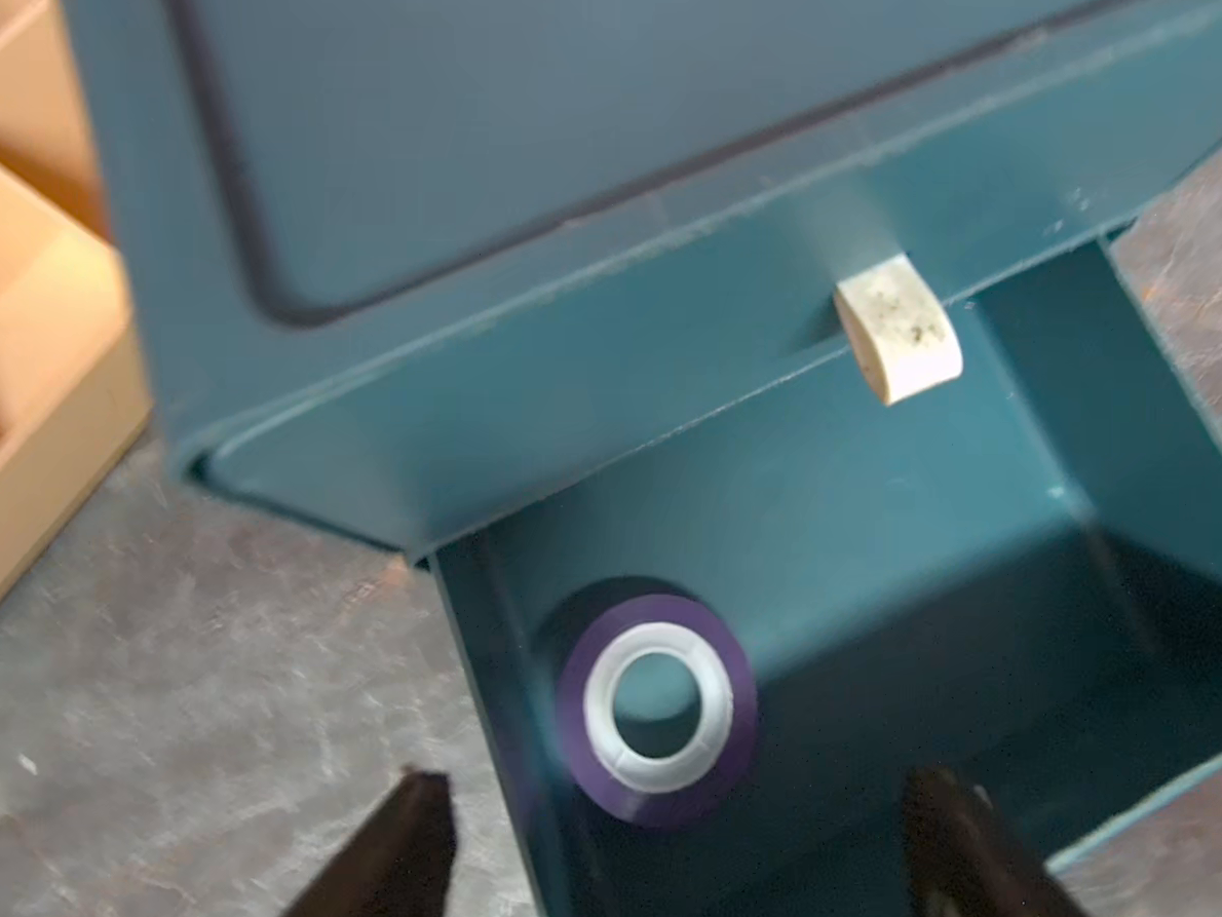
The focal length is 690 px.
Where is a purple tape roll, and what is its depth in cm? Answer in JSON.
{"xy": [661, 792], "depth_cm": 18.7}
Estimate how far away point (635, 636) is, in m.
0.20
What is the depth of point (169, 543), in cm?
27.9
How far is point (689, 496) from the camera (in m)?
0.21
